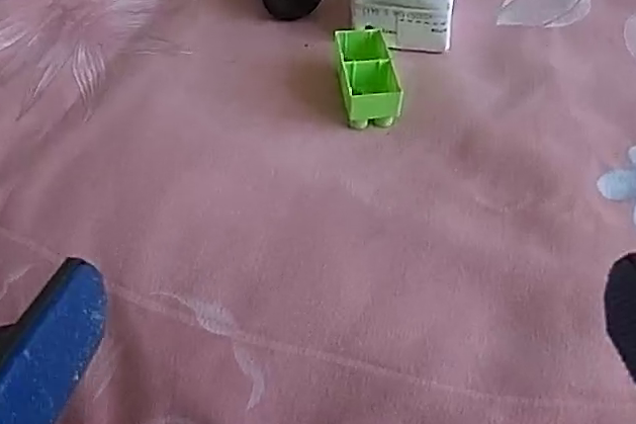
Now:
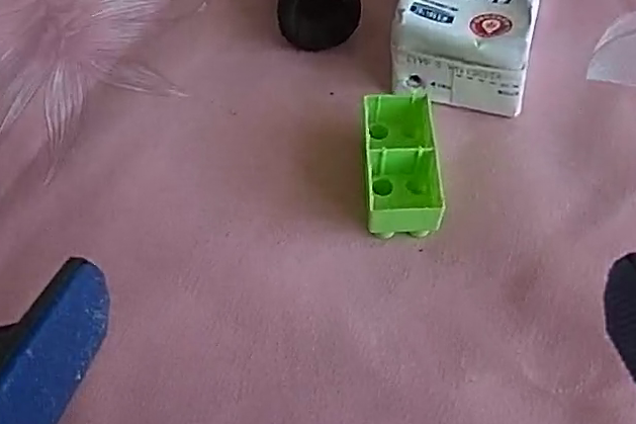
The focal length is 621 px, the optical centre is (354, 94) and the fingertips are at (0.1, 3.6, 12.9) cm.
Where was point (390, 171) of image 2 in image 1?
[359, 83]
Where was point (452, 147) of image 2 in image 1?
[402, 71]
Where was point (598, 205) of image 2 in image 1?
[514, 96]
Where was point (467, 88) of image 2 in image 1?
[408, 30]
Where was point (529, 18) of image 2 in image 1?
out of view
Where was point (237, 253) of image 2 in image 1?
[249, 148]
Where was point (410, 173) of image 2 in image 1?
[374, 80]
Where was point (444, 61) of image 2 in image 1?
[390, 8]
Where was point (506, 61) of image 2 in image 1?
[435, 3]
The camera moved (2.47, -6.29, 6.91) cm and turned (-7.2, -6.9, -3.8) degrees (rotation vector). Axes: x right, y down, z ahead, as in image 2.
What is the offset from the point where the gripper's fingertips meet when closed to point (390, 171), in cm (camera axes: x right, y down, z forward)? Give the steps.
Match in image 1: (359, 83)
Lens distortion: small
Corrected for the turn = (359, 83) rotated by (7.2, 6.9, 3.8) degrees = (438, 7)
Disparity in y = 7 - 171 = -164 px
Pixels from centre = 7 - 94 = -87 px
Depth = (focal length · move down - pixels from centre · move ahead) / disparity = (621 · (-6.29) - (-87) · 6.91) / (-164) = (-3906.09 - (-601.17)) / (-164) = -3304.92 / (-164) = 20.2 cm
Right of the camera = (x - centre x) · depth / focal length = (390 - 354) · 20.2 / 621 = 1.2 cm
Down from the camera = (y - centre y) · depth / focal length = (171 - 94) · 20.2 / 621 = 2.5 cm
Offset = (right, down, depth) - fingertips = (1.2, 2.5, 20.2) - (0.1, 3.6, 12.9) = (1.1, -1.1, 7.3) cm
If I closed now, would that point be between the fingertips? no
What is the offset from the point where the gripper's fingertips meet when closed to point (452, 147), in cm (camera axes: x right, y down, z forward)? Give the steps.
Match in image 1: (402, 71)
Lens distortion: small
Corrected for the turn = (402, 71) rotated by (7.2, 6.9, 3.8) degrees = (484, -3)
Disparity in y = -3 - 147 = -150 px
Pixels from centre = -3 - 94 = -97 px
Depth = (focal length · move down - pixels from centre · move ahead) / disparity = (621 · (-6.29) - (-97) · 6.91) / (-150) = (-3906.09 - (-670.27)) / (-150) = -3235.82 / (-150) = 21.6 cm
Right of the camera = (x - centre x) · depth / focal length = (452 - 354) · 21.6 / 621 = 3.4 cm
Down from the camera = (y - centre y) · depth / focal length = (147 - 94) · 21.6 / 621 = 1.8 cm
Offset = (right, down, depth) - fingertips = (3.4, 1.8, 21.6) - (0.1, 3.6, 12.9) = (3.3, -1.8, 8.7) cm
If I closed now, would that point be between the fingertips? no
